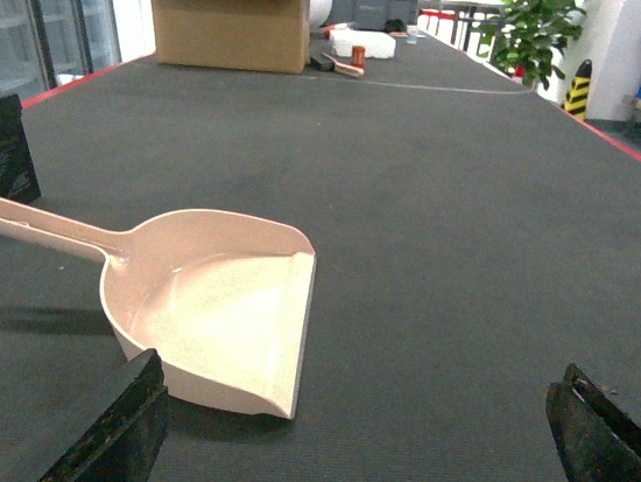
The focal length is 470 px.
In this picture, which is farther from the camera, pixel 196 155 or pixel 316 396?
pixel 196 155

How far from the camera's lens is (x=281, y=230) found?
0.52 metres

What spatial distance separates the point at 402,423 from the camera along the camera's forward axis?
1.076 ft

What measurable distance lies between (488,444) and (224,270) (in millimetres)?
287

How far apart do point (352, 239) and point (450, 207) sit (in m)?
0.18

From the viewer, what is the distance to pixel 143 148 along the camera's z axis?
84.2 centimetres

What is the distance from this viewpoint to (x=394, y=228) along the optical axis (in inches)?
23.40

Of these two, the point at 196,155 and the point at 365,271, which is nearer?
the point at 365,271

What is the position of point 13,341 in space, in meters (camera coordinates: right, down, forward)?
(-0.247, 0.081, 0.379)

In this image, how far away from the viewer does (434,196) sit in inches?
27.27

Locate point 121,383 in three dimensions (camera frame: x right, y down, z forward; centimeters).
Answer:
(-3.6, 2.6, 8.6)

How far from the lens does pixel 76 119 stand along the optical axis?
3.261 feet

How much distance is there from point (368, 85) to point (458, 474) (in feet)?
4.47

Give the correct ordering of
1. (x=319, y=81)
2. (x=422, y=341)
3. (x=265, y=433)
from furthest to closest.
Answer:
(x=319, y=81), (x=422, y=341), (x=265, y=433)

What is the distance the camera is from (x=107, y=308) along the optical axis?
1.120 feet

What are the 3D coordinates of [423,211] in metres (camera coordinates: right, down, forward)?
(0.142, -0.040, 0.643)

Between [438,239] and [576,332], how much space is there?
193 millimetres

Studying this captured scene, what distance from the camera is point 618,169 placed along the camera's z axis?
817 mm

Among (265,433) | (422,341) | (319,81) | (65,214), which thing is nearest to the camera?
(265,433)

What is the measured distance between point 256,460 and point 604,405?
0.855ft

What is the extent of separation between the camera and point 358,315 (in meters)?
0.43
